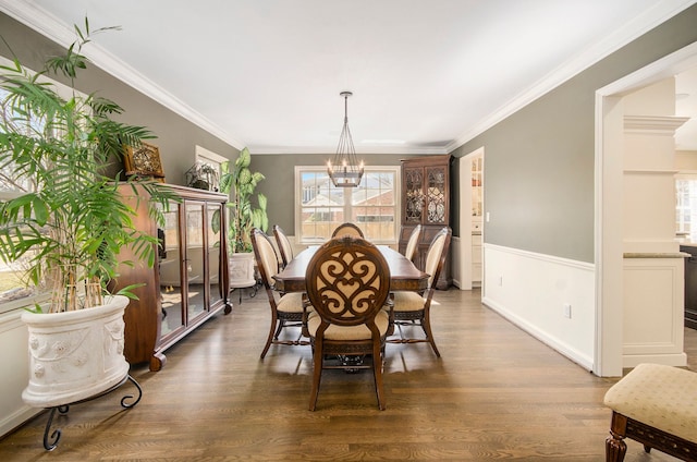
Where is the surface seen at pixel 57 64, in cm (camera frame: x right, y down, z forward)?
(-171, -97, 185)

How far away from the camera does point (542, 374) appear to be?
2.34 metres

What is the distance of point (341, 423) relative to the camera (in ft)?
5.86

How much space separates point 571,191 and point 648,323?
1175 millimetres

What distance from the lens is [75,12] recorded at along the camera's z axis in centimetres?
197

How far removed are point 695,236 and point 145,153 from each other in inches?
370

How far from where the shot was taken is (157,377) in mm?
2314

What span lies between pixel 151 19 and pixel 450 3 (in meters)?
1.87

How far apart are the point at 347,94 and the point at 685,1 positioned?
2401mm

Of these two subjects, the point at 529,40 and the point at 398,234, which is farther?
the point at 398,234

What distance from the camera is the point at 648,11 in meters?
1.89

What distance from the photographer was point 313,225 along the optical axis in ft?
19.7

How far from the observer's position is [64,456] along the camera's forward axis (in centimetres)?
156

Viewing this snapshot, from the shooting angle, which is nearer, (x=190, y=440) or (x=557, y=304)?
(x=190, y=440)

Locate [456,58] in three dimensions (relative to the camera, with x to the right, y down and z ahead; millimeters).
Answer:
(868, -1382, 2523)

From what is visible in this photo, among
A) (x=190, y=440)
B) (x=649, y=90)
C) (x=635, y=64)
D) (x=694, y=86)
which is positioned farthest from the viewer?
(x=694, y=86)

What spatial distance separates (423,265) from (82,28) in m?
4.77

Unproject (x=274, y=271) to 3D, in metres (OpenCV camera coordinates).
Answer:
(-0.67, 0.37, 2.88)

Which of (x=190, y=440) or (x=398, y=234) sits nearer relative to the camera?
(x=190, y=440)

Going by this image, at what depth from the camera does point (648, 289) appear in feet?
8.07

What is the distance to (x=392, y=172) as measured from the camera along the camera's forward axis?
19.6 feet

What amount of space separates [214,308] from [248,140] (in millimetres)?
3020

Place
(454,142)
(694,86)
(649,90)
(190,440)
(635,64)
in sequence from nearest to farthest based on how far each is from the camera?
(190,440) → (635,64) → (649,90) → (694,86) → (454,142)
